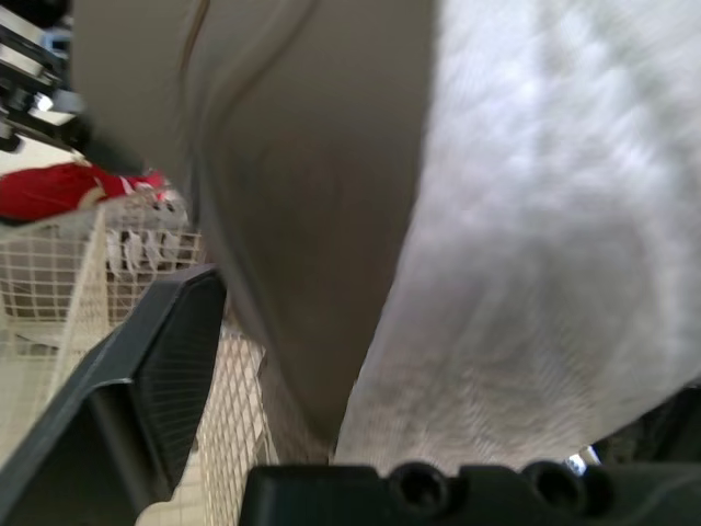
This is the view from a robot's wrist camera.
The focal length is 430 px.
| depth at point [181, 63] (inches) | 3 |
| point [133, 321] camera distance (inches) | 3 |
| depth of point [497, 438] (inches) | 3 |
